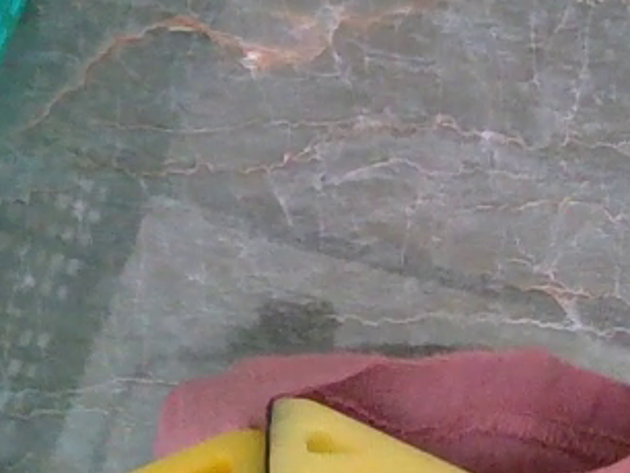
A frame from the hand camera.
Input: What's the distance to the spot at x=359, y=441 from the camera position?
Output: 8.5 cm
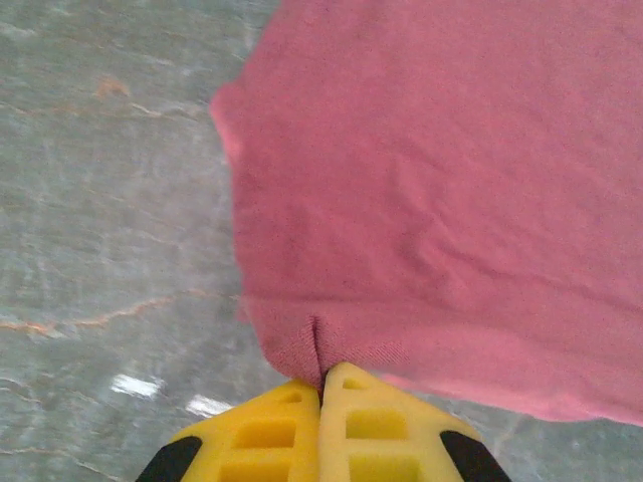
Input: What's the distance to the spot at x=17, y=346 from the camera position?
Output: 22.8 cm
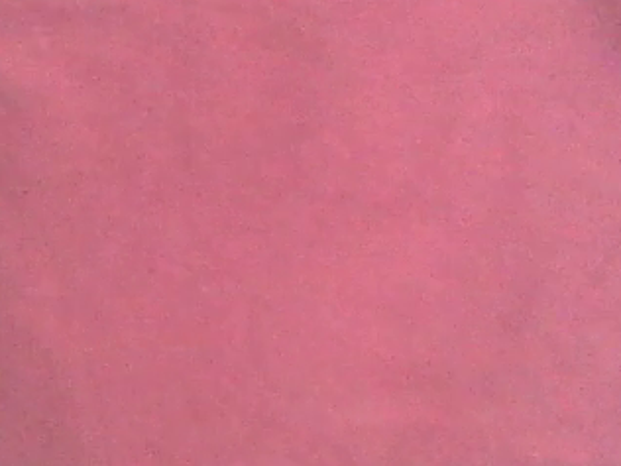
Input: What's the distance to the spot at x=443, y=419 from the camera position?
Output: 24.4 cm
